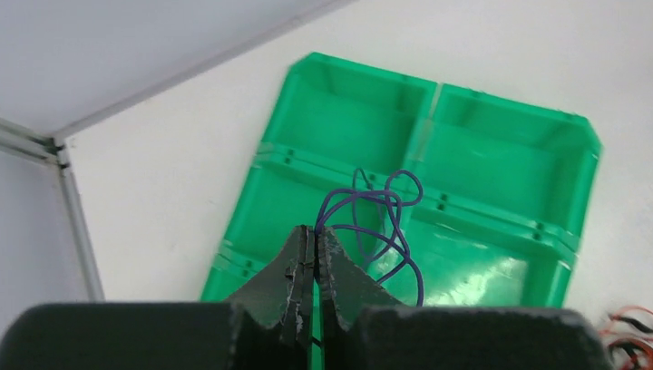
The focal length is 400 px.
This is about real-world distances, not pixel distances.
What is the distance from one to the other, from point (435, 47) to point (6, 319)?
591mm

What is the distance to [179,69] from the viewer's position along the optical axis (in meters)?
0.539

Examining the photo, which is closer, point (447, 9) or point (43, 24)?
point (43, 24)

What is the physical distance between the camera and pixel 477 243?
0.433m

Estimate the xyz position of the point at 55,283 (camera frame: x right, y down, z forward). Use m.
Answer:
(-0.355, 0.129, 0.506)

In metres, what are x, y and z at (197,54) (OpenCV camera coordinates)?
(-0.175, -0.176, 0.530)

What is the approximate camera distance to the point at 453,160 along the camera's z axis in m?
0.458

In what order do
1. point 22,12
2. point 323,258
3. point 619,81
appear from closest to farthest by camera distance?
point 323,258 < point 22,12 < point 619,81

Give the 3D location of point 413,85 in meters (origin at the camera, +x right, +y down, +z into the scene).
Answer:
(0.089, -0.102, 0.407)

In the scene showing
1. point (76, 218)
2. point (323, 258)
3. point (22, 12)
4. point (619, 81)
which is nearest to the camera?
point (323, 258)

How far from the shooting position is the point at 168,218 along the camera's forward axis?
1.630ft

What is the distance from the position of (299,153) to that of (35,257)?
376 millimetres

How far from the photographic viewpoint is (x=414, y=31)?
1.658 ft

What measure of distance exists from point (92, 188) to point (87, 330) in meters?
0.573

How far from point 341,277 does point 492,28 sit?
49.6 centimetres

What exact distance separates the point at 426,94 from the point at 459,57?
128mm

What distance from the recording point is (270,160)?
409 mm

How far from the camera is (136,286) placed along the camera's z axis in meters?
0.484

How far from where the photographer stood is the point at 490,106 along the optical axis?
394 mm

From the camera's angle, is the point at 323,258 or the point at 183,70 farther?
the point at 183,70

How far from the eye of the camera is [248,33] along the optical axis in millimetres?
530

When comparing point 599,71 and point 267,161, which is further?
point 599,71

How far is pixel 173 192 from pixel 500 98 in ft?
1.302
